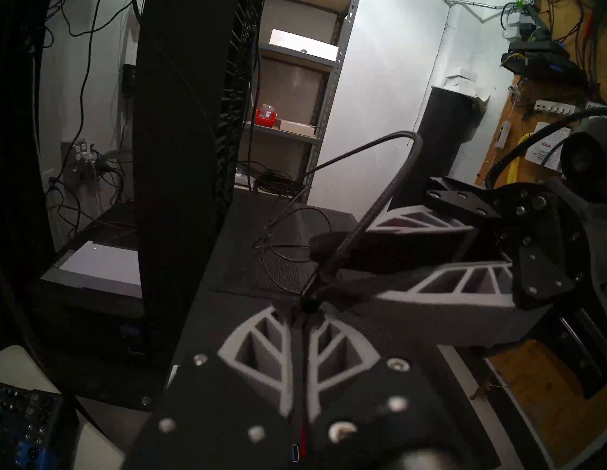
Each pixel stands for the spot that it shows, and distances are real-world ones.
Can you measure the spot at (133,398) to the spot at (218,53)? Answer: 0.962 m
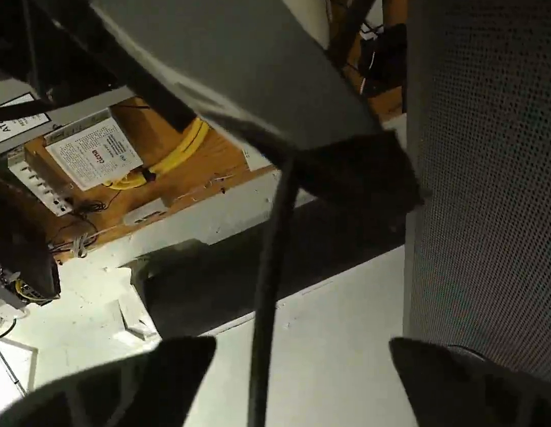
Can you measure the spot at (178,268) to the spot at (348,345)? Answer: 0.665 m
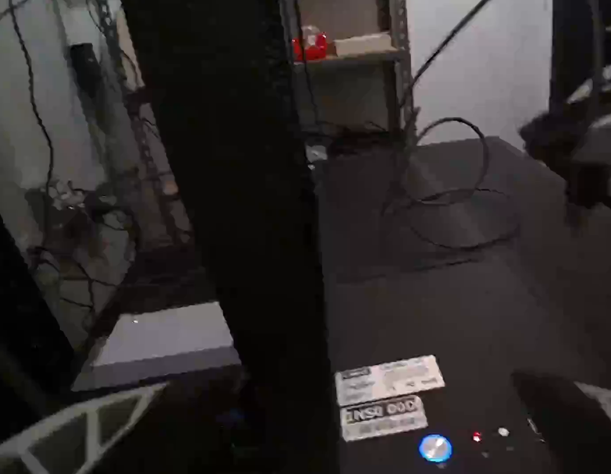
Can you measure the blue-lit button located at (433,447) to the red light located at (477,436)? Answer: 0.026 m
